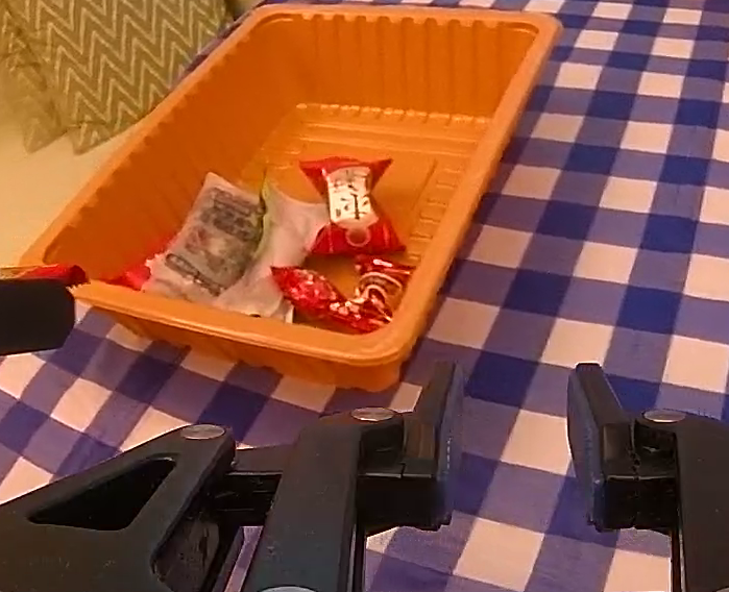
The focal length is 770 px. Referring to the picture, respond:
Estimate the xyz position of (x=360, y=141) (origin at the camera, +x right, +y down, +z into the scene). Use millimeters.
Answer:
(-4, -99, 496)

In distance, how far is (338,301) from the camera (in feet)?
1.249

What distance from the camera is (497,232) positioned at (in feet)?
1.351

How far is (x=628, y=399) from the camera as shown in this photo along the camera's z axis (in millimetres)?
320

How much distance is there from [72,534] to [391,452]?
4.2cm

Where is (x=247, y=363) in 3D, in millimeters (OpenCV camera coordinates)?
(-58, 34, 382)

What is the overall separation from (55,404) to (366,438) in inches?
13.29

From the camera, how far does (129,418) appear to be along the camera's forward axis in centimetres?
37.4

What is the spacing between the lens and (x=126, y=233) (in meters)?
0.420

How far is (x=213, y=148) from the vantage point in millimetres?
475

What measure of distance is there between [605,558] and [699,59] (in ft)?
1.187

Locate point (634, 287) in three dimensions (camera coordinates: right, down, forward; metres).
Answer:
(0.130, -0.003, 0.364)

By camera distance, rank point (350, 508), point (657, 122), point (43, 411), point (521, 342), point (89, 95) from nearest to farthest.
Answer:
1. point (350, 508)
2. point (521, 342)
3. point (43, 411)
4. point (657, 122)
5. point (89, 95)

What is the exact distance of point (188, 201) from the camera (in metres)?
0.458

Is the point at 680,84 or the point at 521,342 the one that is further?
the point at 680,84

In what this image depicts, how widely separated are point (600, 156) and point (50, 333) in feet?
1.129

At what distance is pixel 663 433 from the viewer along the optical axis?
91 mm

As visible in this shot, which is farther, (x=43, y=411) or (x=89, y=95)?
(x=89, y=95)

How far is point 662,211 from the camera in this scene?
395mm

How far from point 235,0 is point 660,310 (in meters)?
1.197

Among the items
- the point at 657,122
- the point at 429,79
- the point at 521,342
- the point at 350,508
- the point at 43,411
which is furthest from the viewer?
the point at 429,79

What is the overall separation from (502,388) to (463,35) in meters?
0.235

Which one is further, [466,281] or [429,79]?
[429,79]
